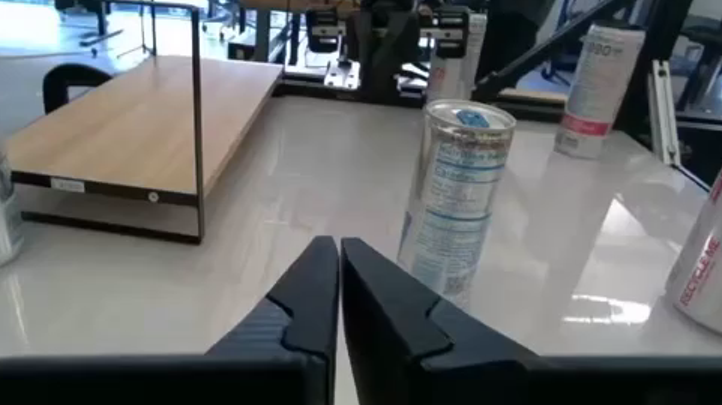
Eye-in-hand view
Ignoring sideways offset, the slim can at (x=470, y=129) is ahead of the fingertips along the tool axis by 0.170 m.
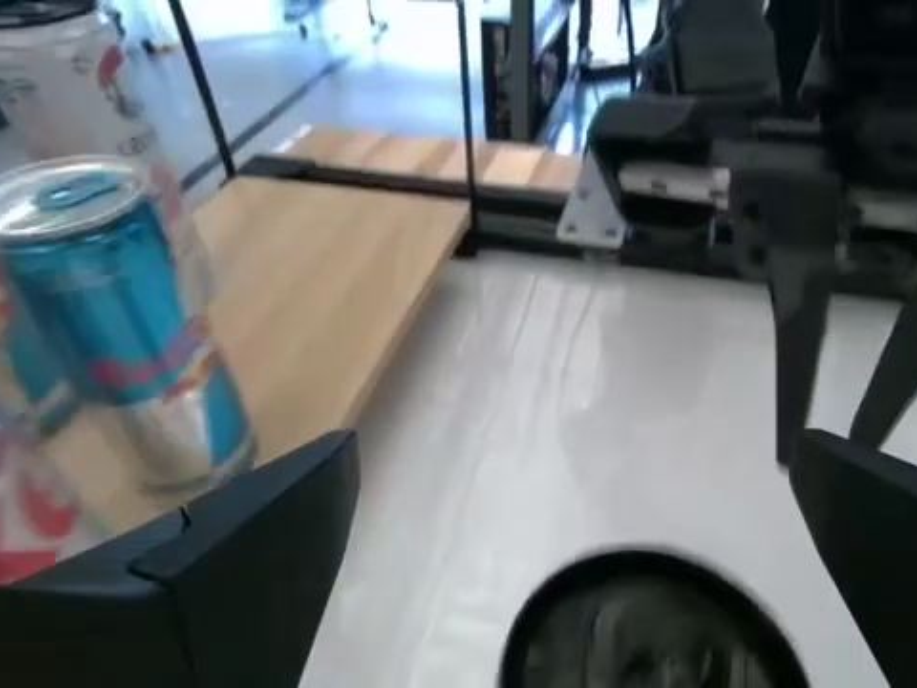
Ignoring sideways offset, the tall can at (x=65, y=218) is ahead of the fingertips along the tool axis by 0.085 m.
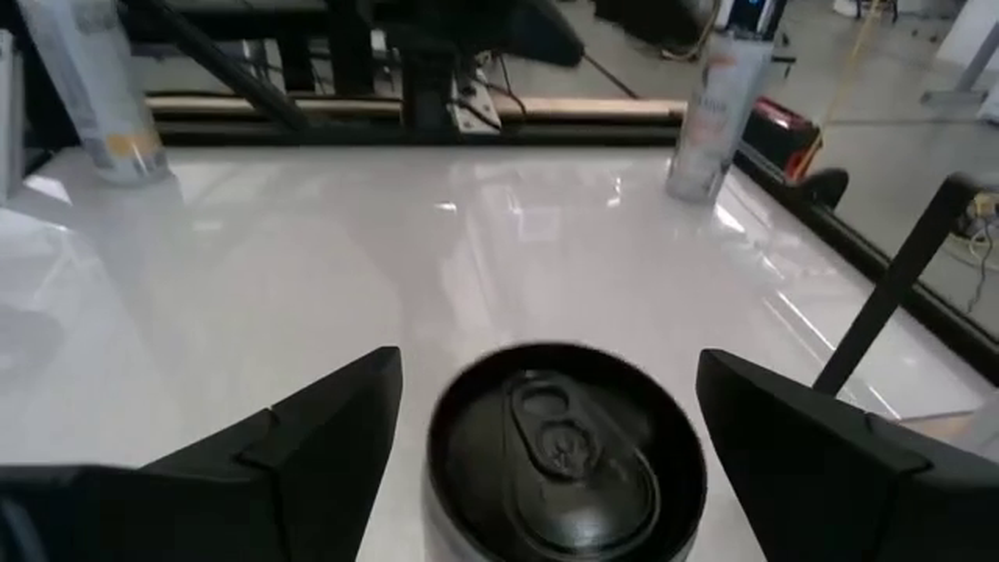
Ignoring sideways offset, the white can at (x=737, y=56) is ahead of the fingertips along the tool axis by 0.385 m.
